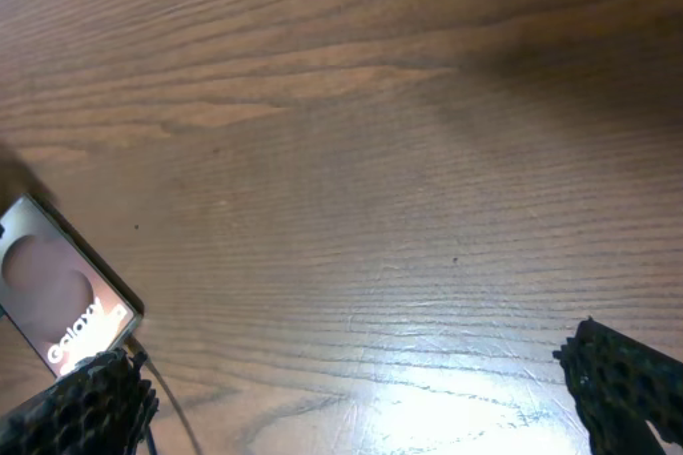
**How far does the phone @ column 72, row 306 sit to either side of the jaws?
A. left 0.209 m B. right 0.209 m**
A.

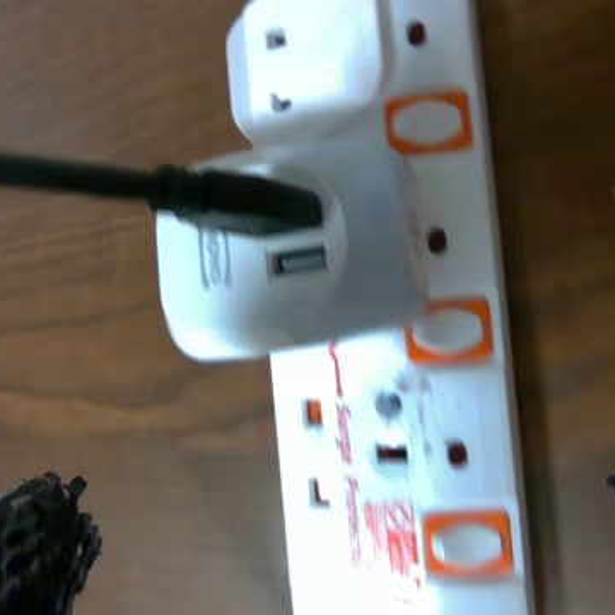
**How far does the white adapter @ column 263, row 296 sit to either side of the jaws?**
Left 0.015 m.

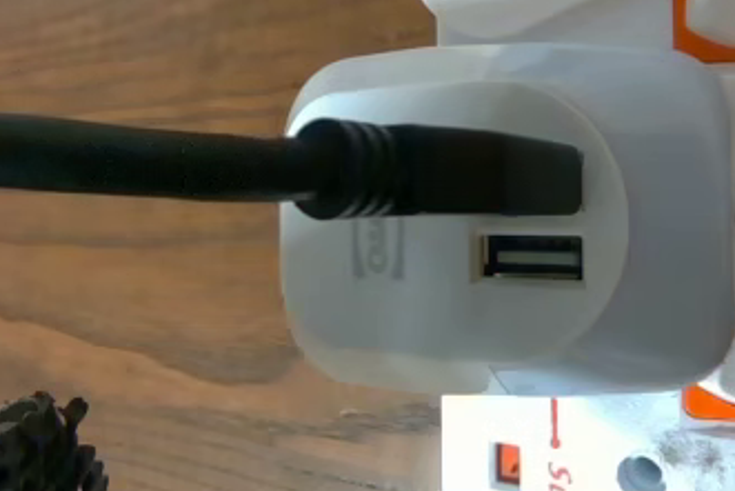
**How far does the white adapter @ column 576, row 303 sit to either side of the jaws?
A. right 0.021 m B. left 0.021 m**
A.

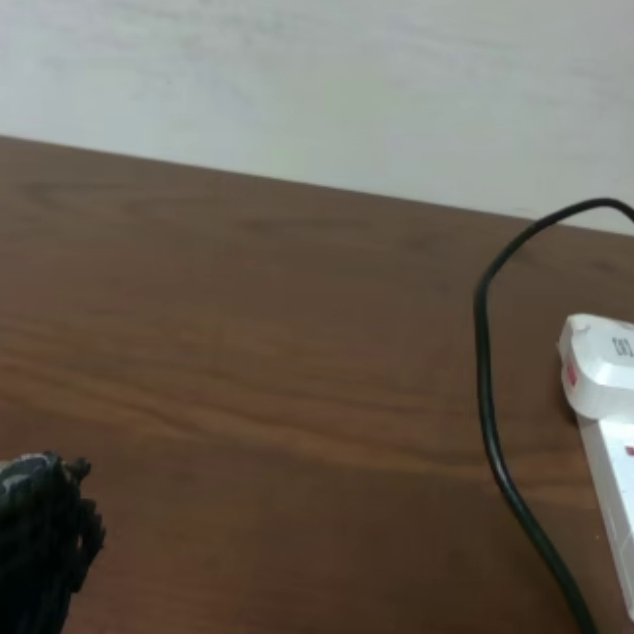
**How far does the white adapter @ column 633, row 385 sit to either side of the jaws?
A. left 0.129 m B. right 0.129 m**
B.

